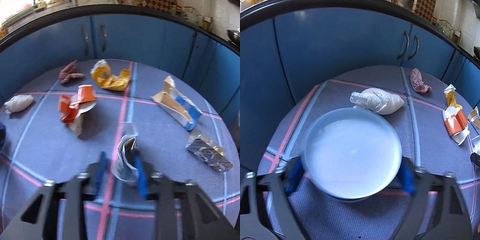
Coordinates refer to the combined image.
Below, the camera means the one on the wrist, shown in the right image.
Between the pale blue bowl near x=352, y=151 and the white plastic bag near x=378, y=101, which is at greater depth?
the white plastic bag
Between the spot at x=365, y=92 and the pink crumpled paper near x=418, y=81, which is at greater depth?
the pink crumpled paper near x=418, y=81
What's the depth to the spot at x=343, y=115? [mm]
91 millimeters
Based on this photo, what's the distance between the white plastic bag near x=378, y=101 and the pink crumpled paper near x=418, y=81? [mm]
134 millimeters
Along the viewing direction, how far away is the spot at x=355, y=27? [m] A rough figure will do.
0.19 meters
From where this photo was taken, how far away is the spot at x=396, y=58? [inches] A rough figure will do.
13 inches
